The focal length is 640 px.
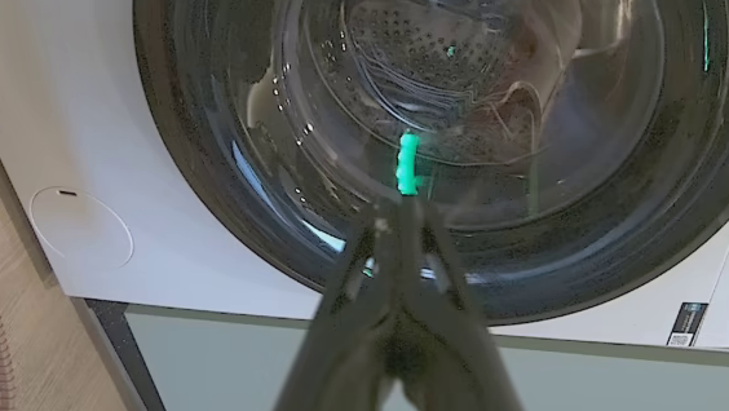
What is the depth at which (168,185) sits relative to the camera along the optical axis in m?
0.604

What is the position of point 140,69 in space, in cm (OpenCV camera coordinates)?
(-17.0, -10.4, 48.7)

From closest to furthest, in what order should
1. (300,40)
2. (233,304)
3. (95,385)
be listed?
(300,40) < (233,304) < (95,385)

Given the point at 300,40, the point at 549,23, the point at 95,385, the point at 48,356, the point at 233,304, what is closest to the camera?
the point at 549,23

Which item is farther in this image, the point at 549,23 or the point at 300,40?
the point at 300,40

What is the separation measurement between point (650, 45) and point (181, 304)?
544 millimetres

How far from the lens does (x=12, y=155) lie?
63.1cm

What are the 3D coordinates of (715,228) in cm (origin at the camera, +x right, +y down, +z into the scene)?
(26.9, 1.8, 47.3)

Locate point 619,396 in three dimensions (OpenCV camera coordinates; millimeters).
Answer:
(280, 209, 700)

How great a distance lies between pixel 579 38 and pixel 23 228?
0.613 m

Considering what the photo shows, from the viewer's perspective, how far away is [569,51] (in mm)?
454

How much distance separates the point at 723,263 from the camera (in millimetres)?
535

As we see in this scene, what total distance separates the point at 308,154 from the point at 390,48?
0.374ft

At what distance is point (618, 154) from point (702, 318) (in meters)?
0.218

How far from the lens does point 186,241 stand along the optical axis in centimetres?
65.1

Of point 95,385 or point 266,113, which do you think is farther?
point 95,385

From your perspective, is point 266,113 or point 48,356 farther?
point 48,356

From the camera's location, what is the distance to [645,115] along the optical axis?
0.453m

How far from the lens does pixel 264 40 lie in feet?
1.572

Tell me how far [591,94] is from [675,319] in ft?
0.850

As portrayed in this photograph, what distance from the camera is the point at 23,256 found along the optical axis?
0.729 meters

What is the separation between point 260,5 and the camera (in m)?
0.461

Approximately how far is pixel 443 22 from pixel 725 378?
0.480m
